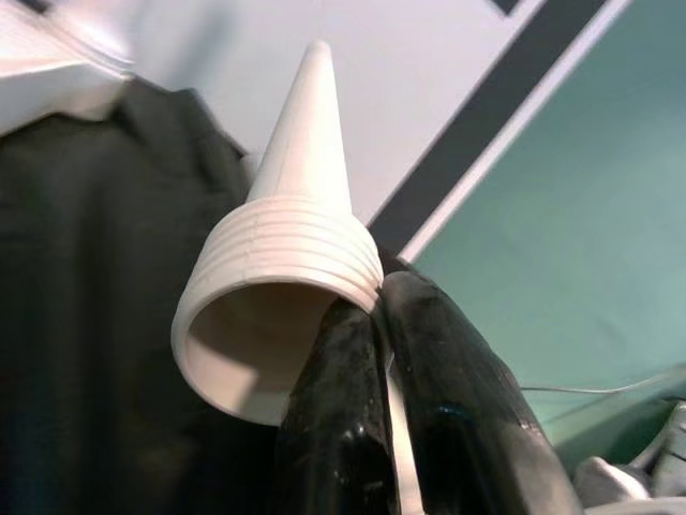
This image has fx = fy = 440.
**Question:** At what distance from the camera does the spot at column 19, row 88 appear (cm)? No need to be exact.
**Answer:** 22 cm

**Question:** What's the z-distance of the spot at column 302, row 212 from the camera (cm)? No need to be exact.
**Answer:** 9 cm

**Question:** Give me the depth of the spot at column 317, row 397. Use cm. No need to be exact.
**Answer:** 6 cm

